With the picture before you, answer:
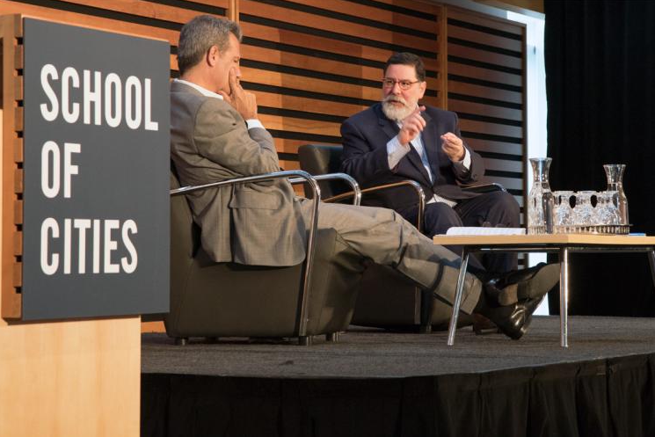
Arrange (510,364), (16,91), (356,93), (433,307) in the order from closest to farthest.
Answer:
1. (16,91)
2. (510,364)
3. (433,307)
4. (356,93)

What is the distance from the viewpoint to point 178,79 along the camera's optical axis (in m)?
6.15

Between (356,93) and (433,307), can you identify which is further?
(356,93)

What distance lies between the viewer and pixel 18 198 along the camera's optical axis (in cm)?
240

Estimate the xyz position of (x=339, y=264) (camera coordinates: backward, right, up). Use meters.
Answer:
(-6.11, 0.04, -0.15)

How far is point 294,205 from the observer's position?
6023 millimetres

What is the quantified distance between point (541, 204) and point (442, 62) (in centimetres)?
662

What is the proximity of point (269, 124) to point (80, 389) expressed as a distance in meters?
8.15

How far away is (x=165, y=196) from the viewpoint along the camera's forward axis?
8.72 feet

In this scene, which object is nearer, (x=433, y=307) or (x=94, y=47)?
(x=94, y=47)

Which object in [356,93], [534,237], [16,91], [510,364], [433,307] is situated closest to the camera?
[16,91]

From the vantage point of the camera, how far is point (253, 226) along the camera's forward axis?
5.73 meters

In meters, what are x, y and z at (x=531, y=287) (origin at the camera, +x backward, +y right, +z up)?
(-6.12, 0.66, -0.22)

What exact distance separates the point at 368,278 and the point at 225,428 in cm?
327

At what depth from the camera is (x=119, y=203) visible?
2541 mm

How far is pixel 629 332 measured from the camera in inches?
287

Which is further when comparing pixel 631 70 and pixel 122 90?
pixel 631 70

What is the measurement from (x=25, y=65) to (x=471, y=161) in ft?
18.9

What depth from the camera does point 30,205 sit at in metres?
2.37

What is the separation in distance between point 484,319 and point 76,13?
311 centimetres

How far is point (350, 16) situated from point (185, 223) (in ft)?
19.6

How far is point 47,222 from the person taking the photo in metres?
2.40

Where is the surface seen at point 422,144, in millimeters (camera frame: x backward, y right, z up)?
(-8529, 430, 335)
